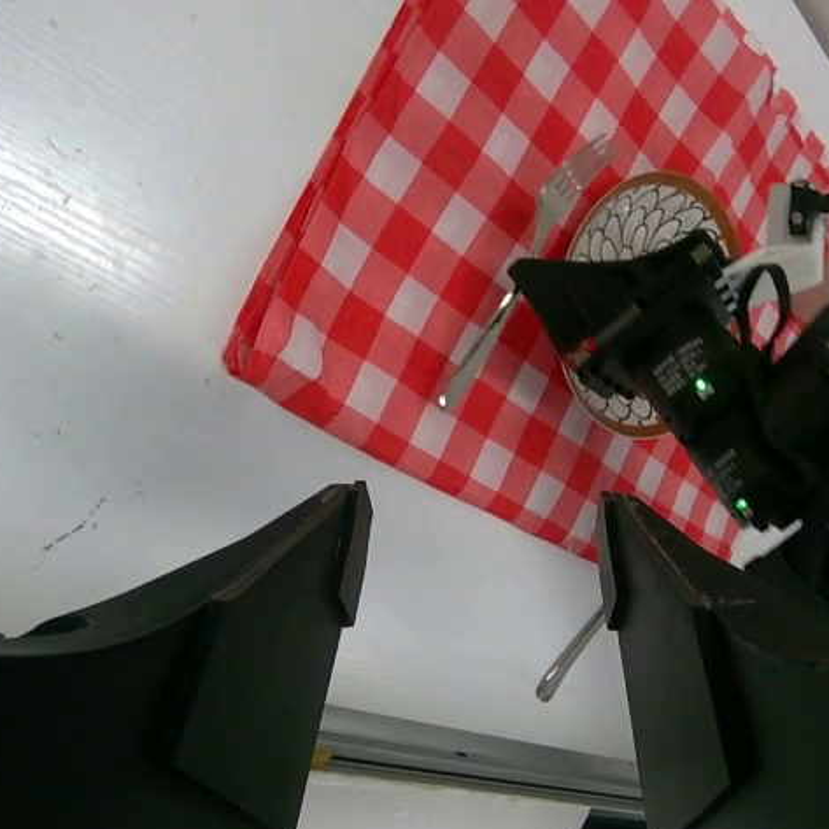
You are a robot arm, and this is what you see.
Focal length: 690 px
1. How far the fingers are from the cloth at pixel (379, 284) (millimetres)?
317 mm.
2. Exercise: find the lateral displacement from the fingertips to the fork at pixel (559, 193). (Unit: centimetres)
Right by 4.1 cm.
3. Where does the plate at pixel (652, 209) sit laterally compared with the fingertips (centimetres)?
Right by 11.7 cm.
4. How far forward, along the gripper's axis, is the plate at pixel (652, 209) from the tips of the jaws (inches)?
15.5 in.
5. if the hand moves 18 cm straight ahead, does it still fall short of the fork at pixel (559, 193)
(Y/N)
Y.
